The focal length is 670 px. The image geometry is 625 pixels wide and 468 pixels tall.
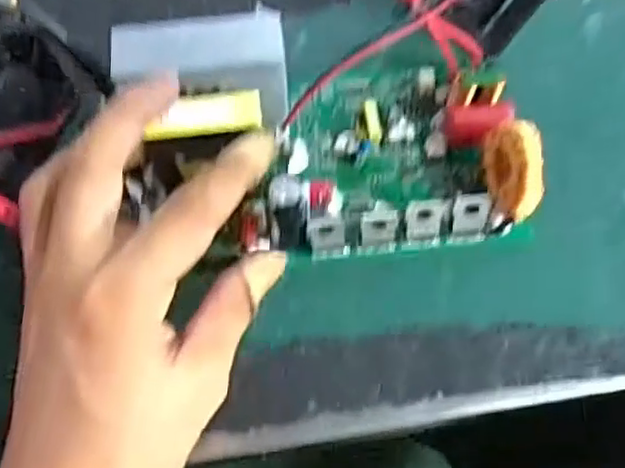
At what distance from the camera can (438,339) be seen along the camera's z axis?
0.910 ft

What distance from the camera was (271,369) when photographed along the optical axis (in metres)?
0.273

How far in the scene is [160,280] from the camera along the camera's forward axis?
0.710 feet

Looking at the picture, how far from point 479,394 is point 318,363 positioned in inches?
2.60

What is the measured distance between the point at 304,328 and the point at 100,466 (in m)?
0.102

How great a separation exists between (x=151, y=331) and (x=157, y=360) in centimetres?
1.0

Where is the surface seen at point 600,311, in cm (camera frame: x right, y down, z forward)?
(12.1, 3.3, 28.1)

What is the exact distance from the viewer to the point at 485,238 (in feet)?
0.951

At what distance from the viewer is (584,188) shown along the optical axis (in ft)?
0.994

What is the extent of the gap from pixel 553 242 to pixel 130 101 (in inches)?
7.29

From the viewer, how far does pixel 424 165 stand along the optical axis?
303 millimetres

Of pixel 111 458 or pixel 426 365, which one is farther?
pixel 426 365

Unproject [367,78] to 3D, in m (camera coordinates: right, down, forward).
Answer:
(0.026, -0.075, 0.321)

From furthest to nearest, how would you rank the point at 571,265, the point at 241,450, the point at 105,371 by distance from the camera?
the point at 571,265, the point at 241,450, the point at 105,371

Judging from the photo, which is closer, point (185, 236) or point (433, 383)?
point (185, 236)

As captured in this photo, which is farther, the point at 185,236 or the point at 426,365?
the point at 426,365

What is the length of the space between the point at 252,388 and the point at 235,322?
1.59 inches

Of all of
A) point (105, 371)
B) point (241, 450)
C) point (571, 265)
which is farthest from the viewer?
point (571, 265)

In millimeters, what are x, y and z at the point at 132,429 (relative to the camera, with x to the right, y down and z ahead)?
(-57, 62, 211)

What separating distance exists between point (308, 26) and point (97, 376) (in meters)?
0.213

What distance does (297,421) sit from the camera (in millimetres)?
266

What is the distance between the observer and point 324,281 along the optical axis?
0.287 metres

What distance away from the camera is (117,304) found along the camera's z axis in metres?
0.208
